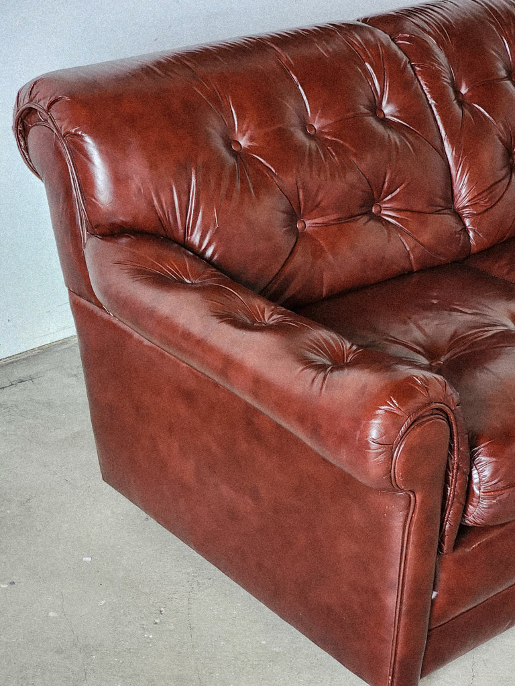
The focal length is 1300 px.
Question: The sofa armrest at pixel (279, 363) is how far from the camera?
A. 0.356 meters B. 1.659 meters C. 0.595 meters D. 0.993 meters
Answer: B

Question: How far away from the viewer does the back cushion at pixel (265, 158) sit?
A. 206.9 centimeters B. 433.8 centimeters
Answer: A

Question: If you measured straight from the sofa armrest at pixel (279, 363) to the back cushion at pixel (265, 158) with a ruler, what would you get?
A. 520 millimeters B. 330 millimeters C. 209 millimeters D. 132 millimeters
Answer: A

